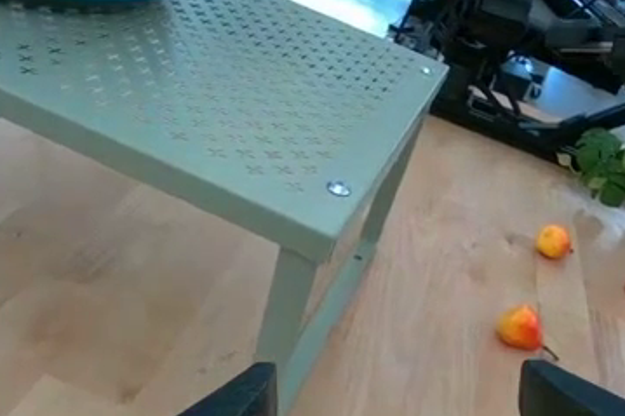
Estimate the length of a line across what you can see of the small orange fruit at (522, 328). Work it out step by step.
True span ≈ 3.1 cm
Endpoints: (497, 328), (540, 328)
Span in the image = 540 - 497 = 43 px
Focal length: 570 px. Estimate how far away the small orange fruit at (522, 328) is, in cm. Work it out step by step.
Depth = focal length * true span / span in the image = 570 * 3.1 / 43 = 41.1 cm
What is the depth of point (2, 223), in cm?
35.9
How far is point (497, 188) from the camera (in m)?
0.600
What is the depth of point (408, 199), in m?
0.530
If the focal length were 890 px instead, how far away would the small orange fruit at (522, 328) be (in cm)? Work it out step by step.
Depth = focal length * true span / span in the image = 890 * 3.1 / 43 = 64.2 cm
